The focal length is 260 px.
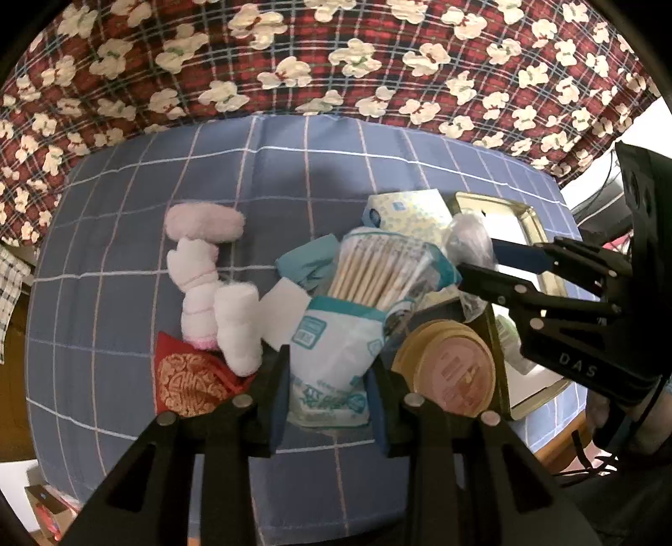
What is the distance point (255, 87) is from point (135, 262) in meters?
0.292

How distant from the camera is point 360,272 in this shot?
0.112 meters

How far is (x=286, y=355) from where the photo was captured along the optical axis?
10.4 centimetres

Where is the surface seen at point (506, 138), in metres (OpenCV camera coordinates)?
(0.400, -0.333, 0.400)

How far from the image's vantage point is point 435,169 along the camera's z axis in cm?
36.4

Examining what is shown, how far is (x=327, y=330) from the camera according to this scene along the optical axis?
0.332 ft

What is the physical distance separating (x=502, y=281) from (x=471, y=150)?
45.6 centimetres

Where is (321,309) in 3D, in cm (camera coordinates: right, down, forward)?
(-0.3, 1.0, 11.0)

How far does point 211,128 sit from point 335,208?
25.4 centimetres

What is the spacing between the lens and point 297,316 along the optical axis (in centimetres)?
22.2

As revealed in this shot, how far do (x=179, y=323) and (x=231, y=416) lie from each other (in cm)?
19.8

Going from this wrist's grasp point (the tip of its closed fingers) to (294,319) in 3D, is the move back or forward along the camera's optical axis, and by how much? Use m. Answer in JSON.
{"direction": "forward", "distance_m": 0.090}

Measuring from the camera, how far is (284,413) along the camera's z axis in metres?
0.085

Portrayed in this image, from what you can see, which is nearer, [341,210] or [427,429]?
[427,429]

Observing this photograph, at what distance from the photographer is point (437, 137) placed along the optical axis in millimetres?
402

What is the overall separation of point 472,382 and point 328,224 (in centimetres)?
22.9

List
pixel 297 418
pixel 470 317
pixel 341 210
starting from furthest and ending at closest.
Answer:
1. pixel 341 210
2. pixel 470 317
3. pixel 297 418

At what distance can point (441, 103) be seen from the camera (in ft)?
1.118

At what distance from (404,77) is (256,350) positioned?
42.5 cm

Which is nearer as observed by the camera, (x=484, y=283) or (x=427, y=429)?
(x=427, y=429)

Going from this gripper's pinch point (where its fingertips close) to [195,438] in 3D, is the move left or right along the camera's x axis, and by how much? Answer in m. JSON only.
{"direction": "left", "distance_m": 0.043}

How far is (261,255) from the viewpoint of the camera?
26.4cm

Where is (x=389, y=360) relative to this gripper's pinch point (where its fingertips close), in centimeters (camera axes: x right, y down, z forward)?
(6.3, 4.0, 11.9)

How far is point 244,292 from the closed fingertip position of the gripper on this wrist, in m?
0.089

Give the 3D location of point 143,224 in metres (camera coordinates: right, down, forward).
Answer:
(-0.231, -0.078, 0.253)

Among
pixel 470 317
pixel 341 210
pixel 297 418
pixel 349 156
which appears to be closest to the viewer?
pixel 297 418

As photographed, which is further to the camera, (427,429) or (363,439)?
(363,439)
